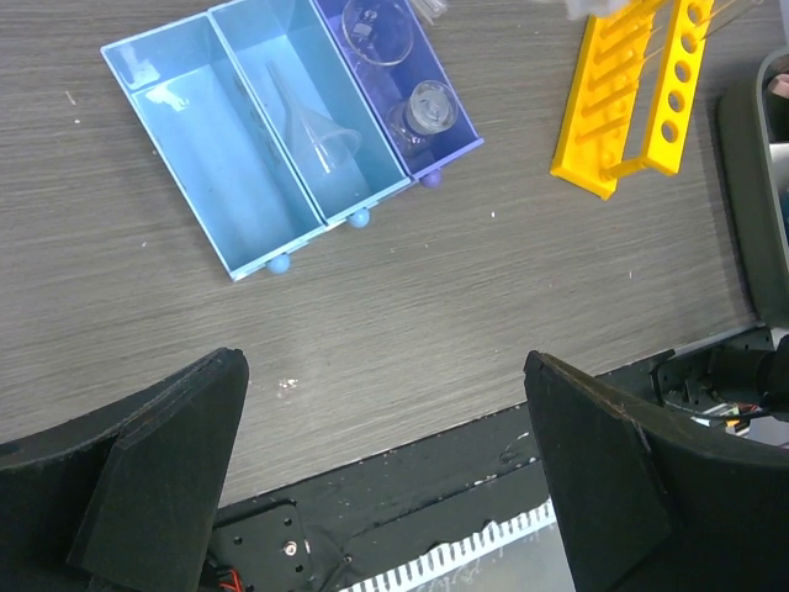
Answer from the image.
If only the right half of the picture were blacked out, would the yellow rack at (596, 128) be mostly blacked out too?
yes

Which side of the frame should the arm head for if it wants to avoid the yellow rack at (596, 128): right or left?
left

